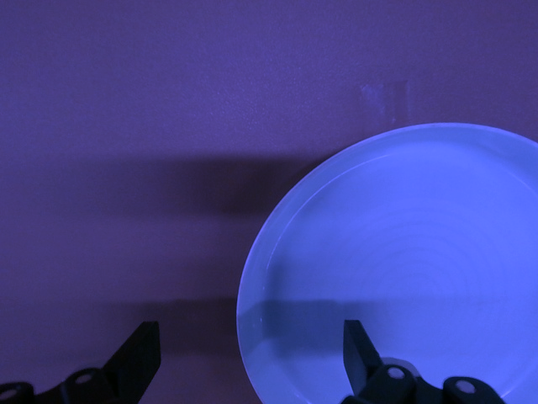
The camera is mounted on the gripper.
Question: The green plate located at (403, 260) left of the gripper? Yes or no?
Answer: No

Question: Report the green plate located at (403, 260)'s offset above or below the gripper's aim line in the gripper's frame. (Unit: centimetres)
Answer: 3 cm up

